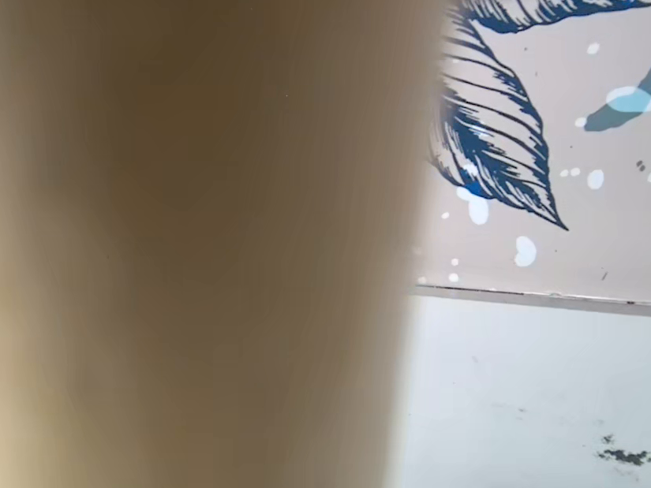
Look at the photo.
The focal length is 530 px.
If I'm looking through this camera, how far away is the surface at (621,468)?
397 millimeters.
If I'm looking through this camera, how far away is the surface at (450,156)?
534 millimeters.
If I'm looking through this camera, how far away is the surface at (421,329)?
515 millimeters.
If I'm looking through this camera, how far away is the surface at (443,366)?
477 millimeters.
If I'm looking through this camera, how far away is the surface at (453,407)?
443 millimeters.
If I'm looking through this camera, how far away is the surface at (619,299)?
554 millimeters.
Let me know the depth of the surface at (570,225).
539 millimeters.
